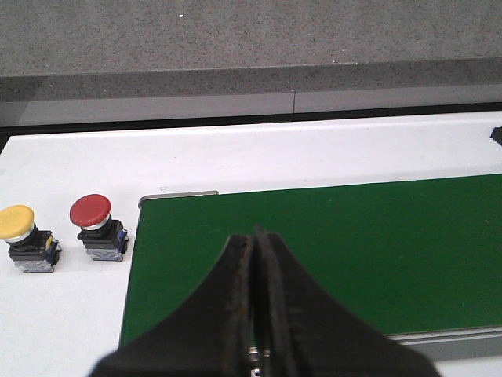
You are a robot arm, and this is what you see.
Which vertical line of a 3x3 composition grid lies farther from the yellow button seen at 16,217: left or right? Right
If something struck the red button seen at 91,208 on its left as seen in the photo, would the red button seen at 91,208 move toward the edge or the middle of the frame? The middle
